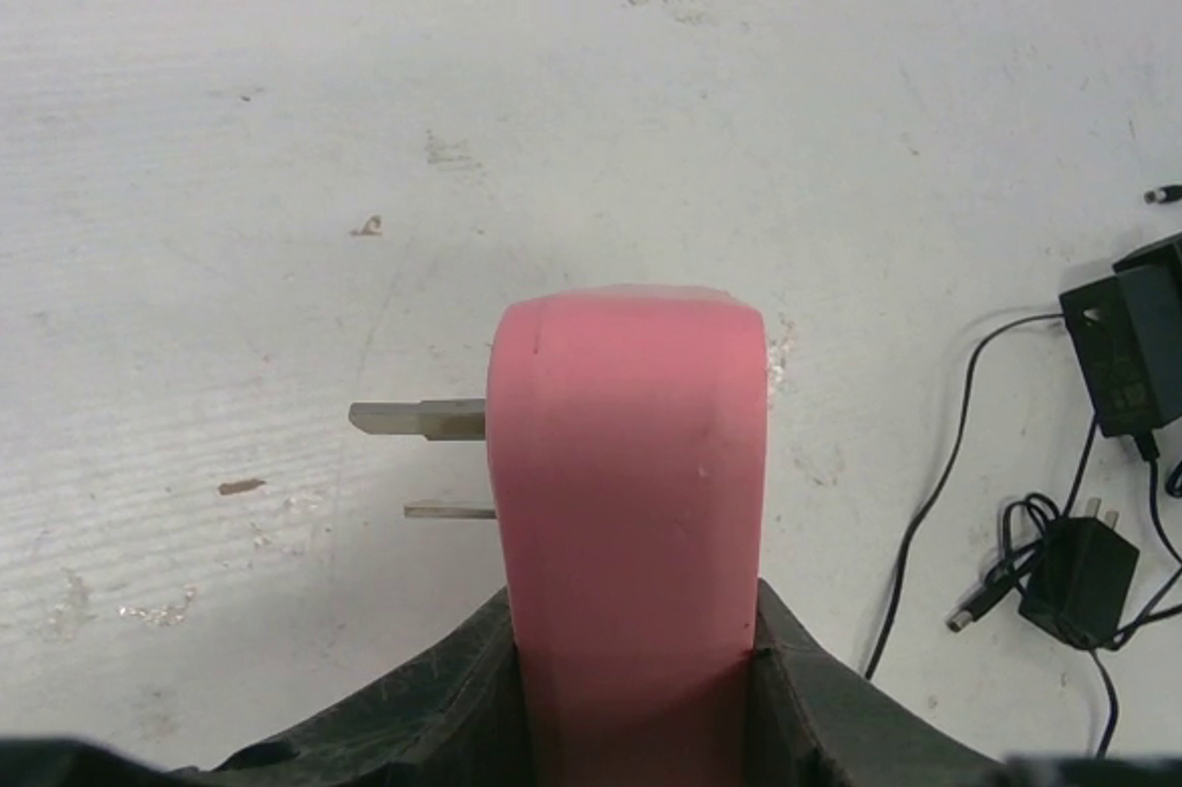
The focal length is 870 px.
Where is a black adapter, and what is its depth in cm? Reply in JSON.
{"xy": [1086, 564], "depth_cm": 37.5}
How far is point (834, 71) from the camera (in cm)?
37.0
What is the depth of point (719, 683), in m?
0.11
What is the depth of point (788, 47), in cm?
36.1
